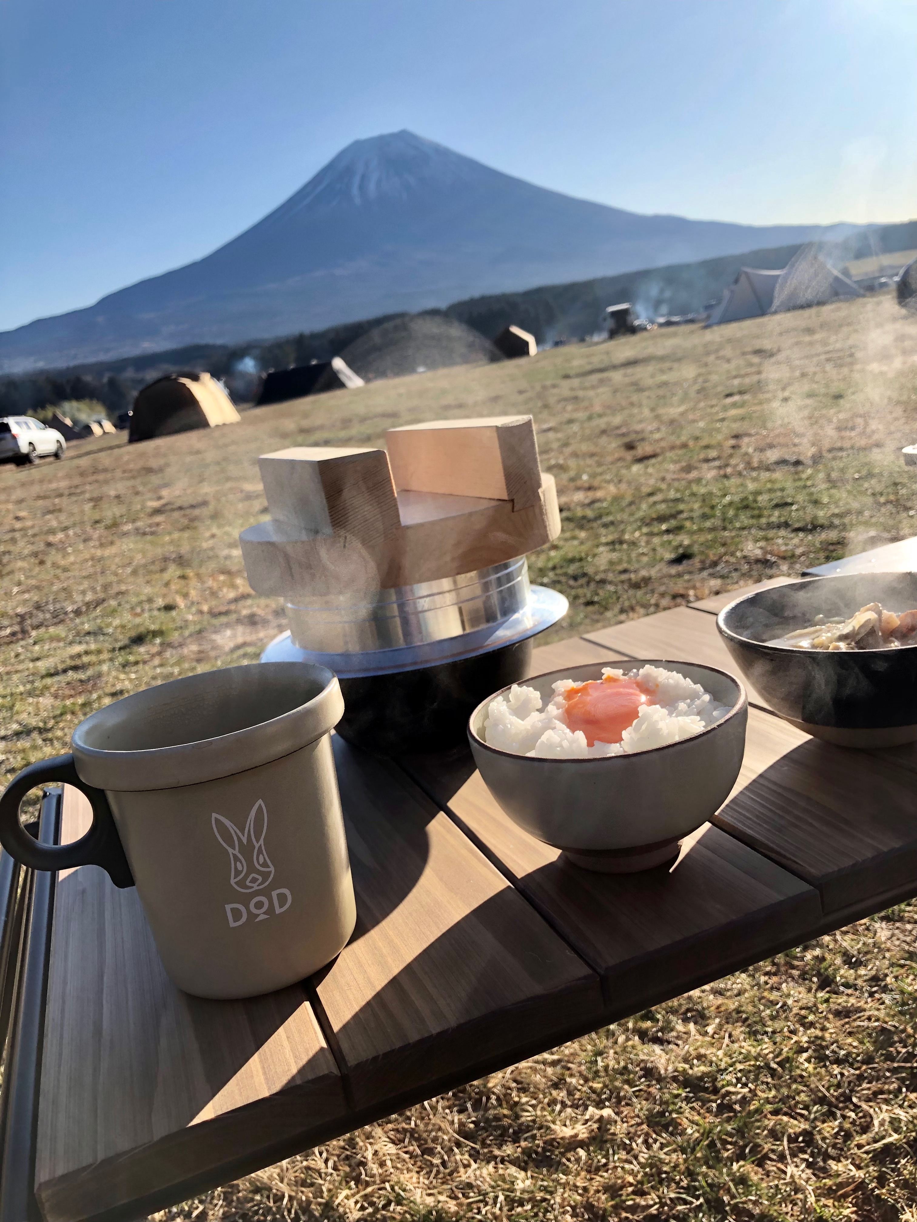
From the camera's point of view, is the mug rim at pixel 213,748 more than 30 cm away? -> yep
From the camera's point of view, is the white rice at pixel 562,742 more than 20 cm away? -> yep
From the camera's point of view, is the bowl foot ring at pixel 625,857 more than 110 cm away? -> nope
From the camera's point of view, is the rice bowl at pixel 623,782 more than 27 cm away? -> yep
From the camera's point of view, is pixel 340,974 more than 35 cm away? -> yep
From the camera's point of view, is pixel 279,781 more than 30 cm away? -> yep
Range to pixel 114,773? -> I'd estimate 40.9 cm.
